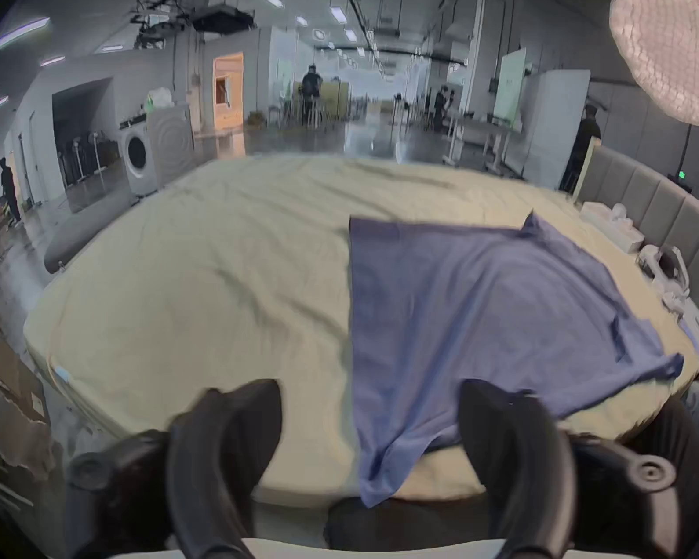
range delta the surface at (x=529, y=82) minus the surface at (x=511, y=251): 194.4 cm
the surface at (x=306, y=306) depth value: 32.8 cm
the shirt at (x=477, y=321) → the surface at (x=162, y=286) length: 49.1 cm
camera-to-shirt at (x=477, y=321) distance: 30.8 cm
